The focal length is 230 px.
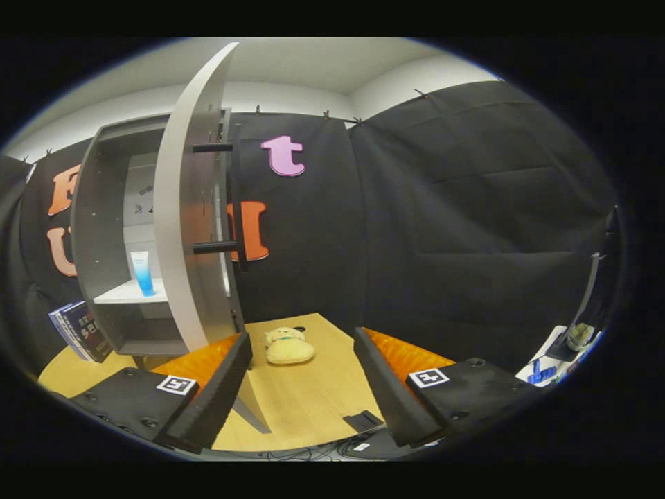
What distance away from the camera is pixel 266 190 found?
1031mm

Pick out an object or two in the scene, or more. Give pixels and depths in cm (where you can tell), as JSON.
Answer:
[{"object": "yellow plush toy", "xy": [288, 346], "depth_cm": 64.7}, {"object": "grey cabinet", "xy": [109, 229], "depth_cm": 43.8}, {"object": "dark bar handle", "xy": [237, 201]}, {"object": "white shelf", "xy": [126, 294], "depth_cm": 39.2}, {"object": "dark stand", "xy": [590, 291]}, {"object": "wooden table", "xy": [299, 402], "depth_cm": 43.5}]

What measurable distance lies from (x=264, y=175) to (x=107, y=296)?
2.995 feet

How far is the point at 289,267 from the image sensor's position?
3.538 ft

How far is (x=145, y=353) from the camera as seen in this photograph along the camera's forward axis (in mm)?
419

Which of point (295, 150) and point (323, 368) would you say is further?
point (295, 150)

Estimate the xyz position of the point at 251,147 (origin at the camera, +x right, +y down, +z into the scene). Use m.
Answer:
(-0.395, -0.611, 1.003)

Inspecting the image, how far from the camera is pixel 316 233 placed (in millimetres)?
1133

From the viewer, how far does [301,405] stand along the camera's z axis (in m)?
0.424

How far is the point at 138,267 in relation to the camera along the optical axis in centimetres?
38.3

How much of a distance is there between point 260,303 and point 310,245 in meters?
0.410

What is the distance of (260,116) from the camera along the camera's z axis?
103.6 centimetres

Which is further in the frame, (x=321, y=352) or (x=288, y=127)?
(x=288, y=127)

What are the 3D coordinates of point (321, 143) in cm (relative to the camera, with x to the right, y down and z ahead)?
(-4.3, -69.3, 116.0)

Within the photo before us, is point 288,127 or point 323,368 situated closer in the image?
point 323,368

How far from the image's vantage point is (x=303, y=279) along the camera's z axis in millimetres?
1109

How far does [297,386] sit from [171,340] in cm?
43.3

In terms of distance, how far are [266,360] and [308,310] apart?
50.7 cm
